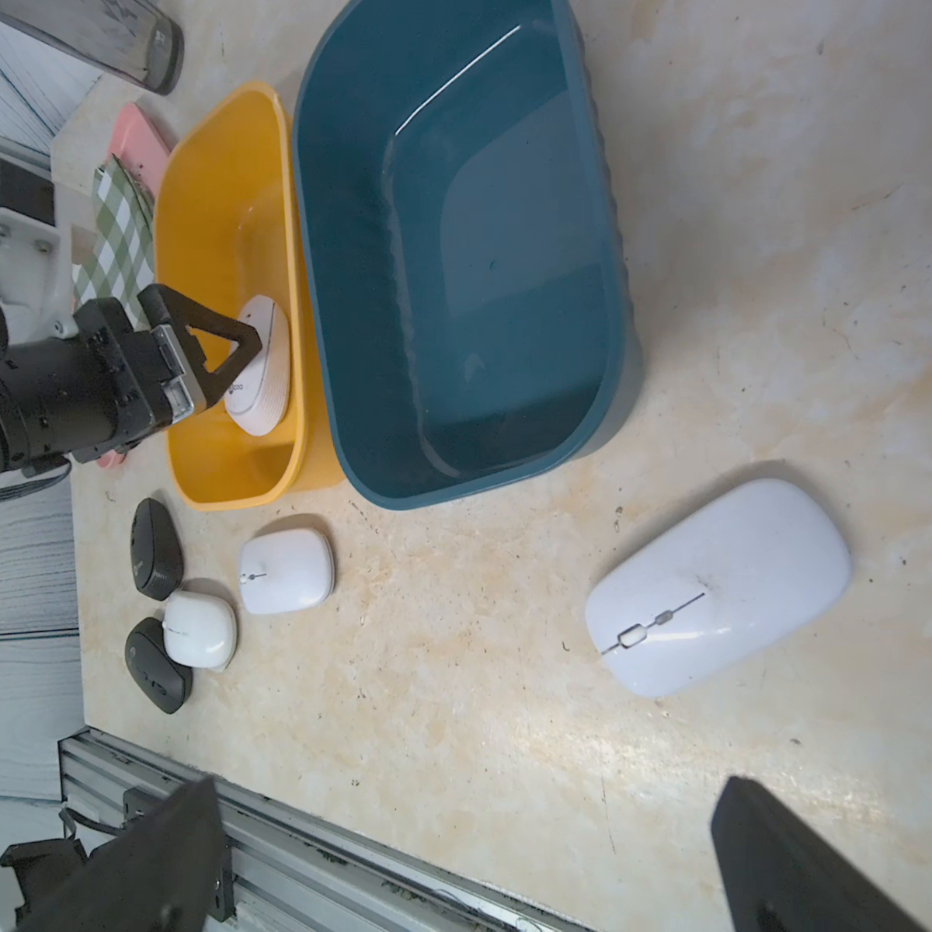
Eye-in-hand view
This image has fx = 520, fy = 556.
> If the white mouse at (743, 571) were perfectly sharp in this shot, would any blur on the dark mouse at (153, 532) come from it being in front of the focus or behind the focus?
Behind the focus.
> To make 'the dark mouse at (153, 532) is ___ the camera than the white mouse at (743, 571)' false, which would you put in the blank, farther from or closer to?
Closer to.
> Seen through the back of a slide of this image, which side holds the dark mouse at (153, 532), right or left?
Right.
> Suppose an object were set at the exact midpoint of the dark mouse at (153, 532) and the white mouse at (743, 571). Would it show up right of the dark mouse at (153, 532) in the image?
Yes.
